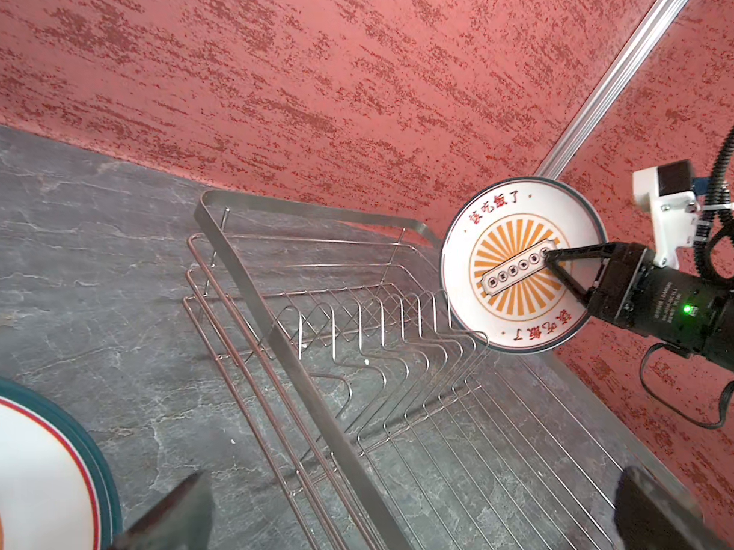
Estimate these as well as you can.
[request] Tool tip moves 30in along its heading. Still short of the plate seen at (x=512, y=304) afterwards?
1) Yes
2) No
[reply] 2
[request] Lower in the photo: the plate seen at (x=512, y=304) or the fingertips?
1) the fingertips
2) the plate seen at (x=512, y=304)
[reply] 1
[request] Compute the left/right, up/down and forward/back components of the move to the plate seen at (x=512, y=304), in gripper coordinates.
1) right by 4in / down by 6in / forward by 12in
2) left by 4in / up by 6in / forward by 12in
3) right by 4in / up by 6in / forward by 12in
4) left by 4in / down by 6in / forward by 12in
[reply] 1
